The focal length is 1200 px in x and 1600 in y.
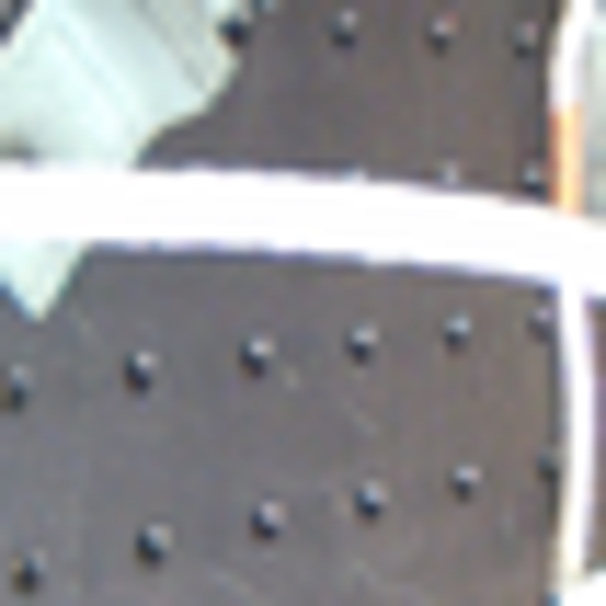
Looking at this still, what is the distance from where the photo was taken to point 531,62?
0.877ft

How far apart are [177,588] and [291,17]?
8.6cm

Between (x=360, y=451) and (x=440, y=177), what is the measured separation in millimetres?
48

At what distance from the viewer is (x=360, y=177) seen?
243 mm

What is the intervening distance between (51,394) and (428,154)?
9.0 cm

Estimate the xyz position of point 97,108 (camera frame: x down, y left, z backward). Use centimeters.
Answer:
(-2.6, 3.7, -21.2)

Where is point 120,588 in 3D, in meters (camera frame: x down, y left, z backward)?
(0.038, 0.033, -0.214)

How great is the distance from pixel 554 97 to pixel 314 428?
0.08 metres

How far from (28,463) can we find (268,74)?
0.07 metres

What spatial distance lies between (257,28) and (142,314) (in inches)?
1.90

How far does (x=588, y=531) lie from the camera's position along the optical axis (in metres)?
0.27

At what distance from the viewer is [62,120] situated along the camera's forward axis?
0.21 meters

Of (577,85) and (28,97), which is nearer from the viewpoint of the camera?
(28,97)

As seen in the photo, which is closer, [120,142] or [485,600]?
[120,142]

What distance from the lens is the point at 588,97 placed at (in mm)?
272

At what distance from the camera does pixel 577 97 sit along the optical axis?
0.27 meters

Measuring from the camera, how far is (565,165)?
26.1 centimetres

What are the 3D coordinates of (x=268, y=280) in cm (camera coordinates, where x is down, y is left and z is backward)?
(-0.3, 0.7, -23.2)

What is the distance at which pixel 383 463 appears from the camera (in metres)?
0.24

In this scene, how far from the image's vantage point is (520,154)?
265 millimetres
